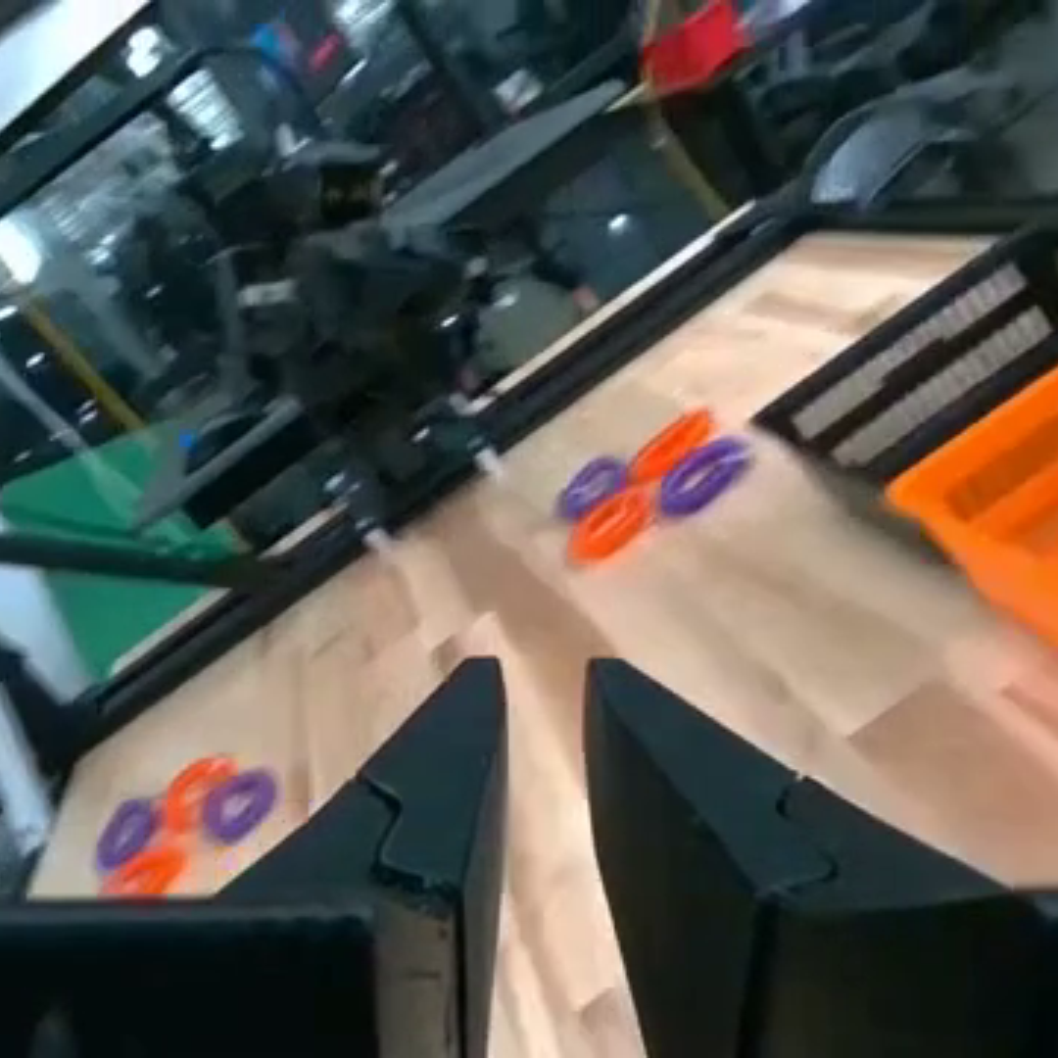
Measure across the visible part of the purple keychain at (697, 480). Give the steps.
Real size ≈ 5.8 cm
Endpoints: (662, 508), (743, 444)
Size in the image = √((743 − 662)² + (508 − 444)²) = 103 px
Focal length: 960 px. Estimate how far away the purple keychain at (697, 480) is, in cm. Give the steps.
Depth = focal length × real size / size in the image = 960 × 5.8 / 103 = 54.1 cm
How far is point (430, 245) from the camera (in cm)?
58.9
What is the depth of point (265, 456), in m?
1.154
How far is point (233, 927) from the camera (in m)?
0.035
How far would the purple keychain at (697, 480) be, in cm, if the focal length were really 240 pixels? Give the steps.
Depth = focal length × real size / size in the image = 240 × 5.8 / 103 = 13.5 cm
